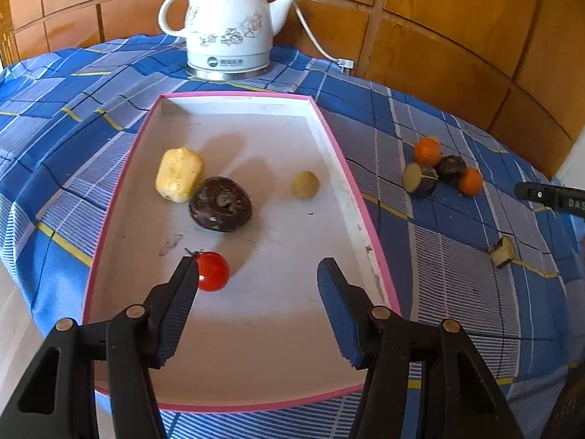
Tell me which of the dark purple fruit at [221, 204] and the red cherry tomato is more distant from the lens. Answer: the dark purple fruit
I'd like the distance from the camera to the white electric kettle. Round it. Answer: around 32 cm
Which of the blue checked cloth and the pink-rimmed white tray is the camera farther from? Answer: the blue checked cloth
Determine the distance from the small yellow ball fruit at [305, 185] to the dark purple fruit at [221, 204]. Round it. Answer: around 7 cm
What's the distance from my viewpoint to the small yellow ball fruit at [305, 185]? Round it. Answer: around 21 cm
